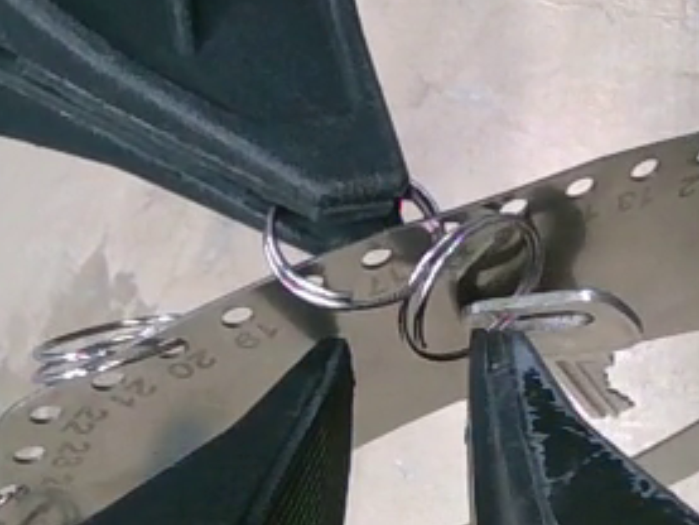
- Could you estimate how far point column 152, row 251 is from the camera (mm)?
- roughly 520 millimetres
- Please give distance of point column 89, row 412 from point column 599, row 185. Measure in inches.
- roughly 3.0 inches
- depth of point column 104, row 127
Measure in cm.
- roughly 15.2 centimetres
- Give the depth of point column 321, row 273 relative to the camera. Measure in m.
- roughly 0.143 metres
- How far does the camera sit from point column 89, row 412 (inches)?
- roughly 6.2 inches
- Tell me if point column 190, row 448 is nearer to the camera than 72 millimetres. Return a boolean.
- false
